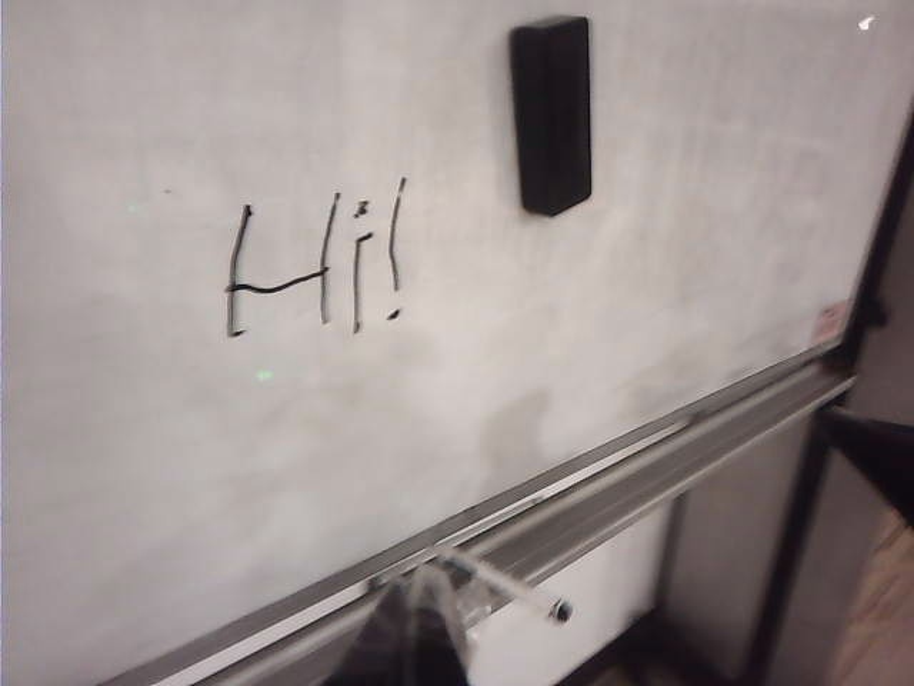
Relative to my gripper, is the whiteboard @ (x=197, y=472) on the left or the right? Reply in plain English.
The lateral correction needed for the whiteboard @ (x=197, y=472) is to the left.
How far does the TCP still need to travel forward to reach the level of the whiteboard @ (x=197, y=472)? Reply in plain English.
The along-axis distance from the fingertips to the whiteboard @ (x=197, y=472) works out to 229 mm.
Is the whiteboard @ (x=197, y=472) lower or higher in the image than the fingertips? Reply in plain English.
The whiteboard @ (x=197, y=472) is higher in the image.
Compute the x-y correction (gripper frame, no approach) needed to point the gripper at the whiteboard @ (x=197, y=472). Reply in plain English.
To center the whiteboard @ (x=197, y=472) on the tool axis, the gripper moves 151 mm to the left and 169 mm down.
